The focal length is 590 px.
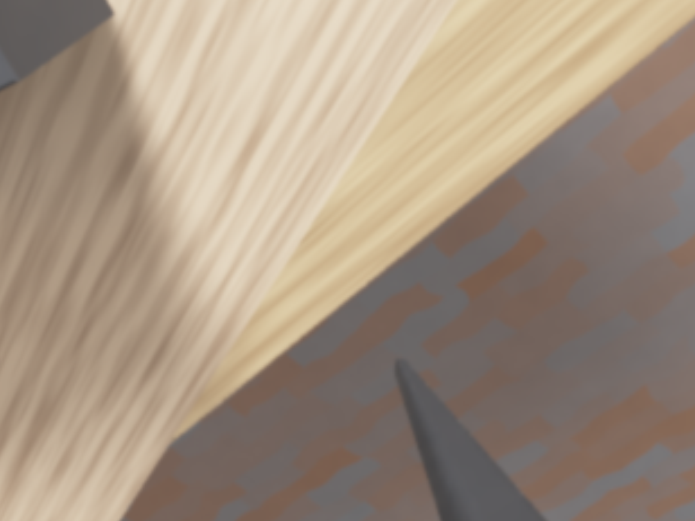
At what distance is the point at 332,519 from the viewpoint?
54.54 inches

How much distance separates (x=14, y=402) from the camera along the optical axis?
25.7 centimetres

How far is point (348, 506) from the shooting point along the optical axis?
136.8 centimetres

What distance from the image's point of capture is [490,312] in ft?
3.762

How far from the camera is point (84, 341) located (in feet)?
0.805

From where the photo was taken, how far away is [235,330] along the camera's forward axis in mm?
254

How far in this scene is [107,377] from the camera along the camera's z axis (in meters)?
0.257

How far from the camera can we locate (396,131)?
0.220 metres

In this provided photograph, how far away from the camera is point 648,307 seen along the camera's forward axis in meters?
1.192
